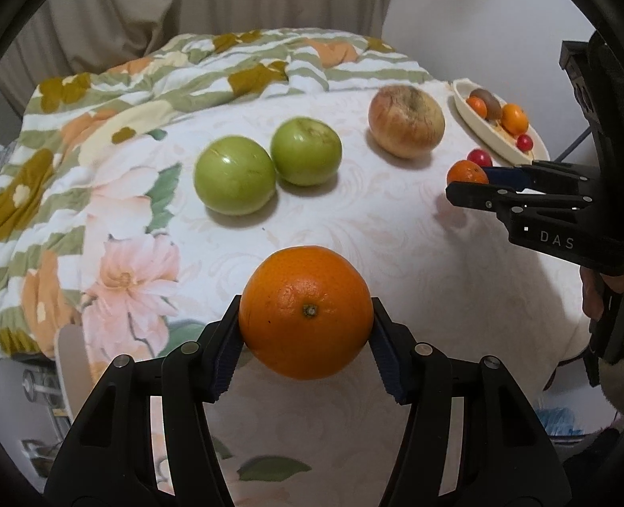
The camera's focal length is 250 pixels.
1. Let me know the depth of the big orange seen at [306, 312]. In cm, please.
8.4 cm
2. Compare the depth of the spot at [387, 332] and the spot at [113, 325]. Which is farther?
the spot at [113, 325]
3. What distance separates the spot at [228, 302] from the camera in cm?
14.6 cm
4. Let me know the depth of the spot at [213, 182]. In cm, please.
13.4 cm
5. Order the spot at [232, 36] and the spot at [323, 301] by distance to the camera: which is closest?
the spot at [323, 301]
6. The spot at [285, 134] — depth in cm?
15.0 cm
